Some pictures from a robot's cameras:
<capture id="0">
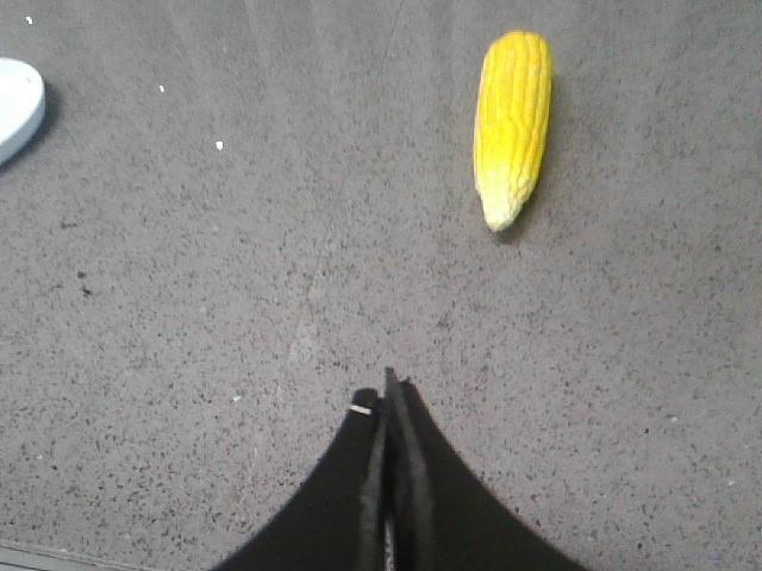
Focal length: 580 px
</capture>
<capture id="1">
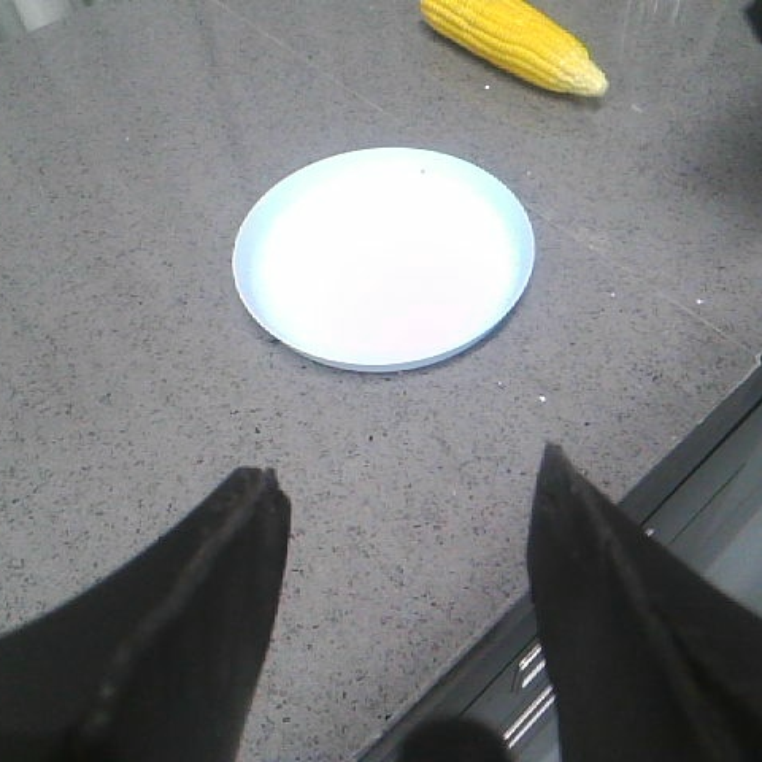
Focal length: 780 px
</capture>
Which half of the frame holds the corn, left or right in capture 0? right
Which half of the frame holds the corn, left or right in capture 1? right
